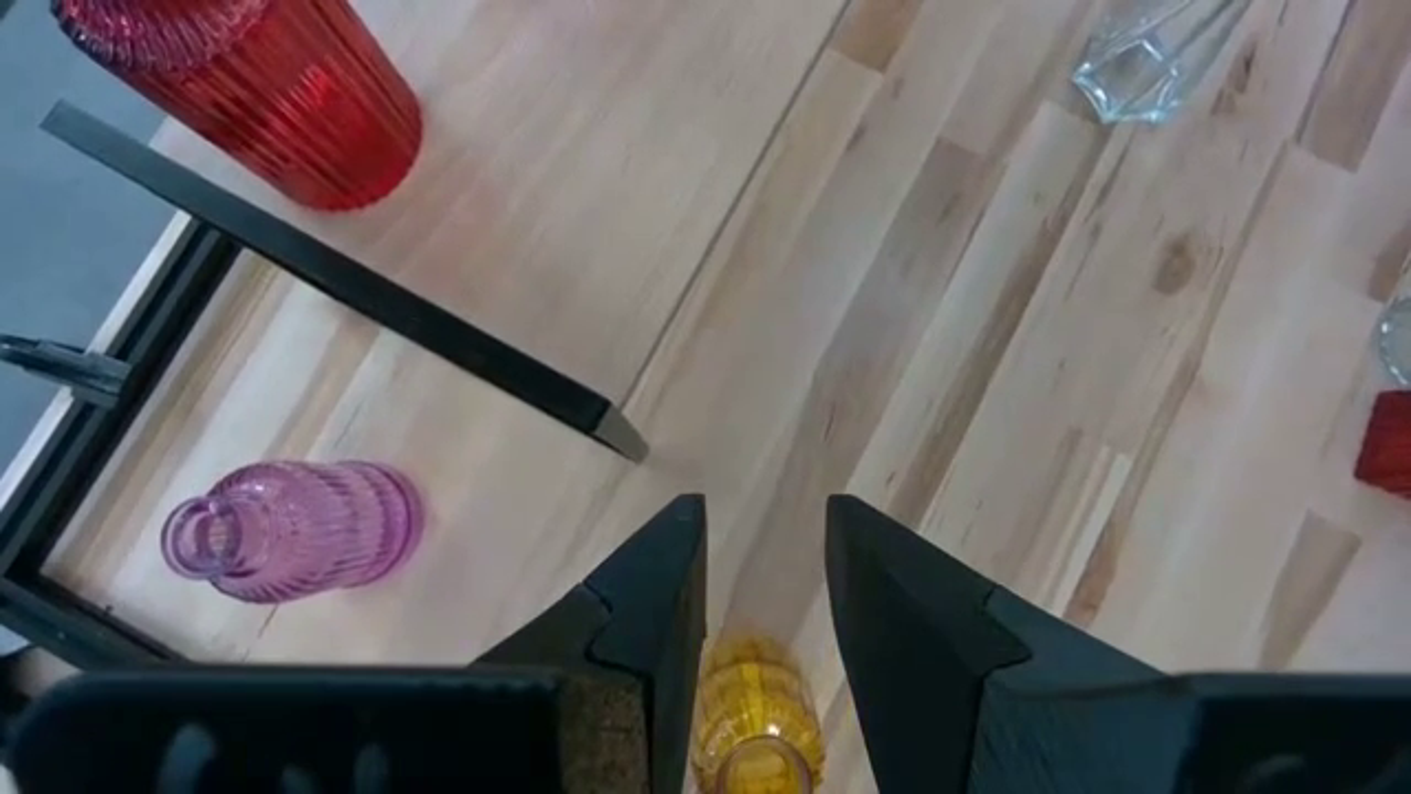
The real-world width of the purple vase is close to six centimetres.
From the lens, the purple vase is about twenty-nine centimetres away.
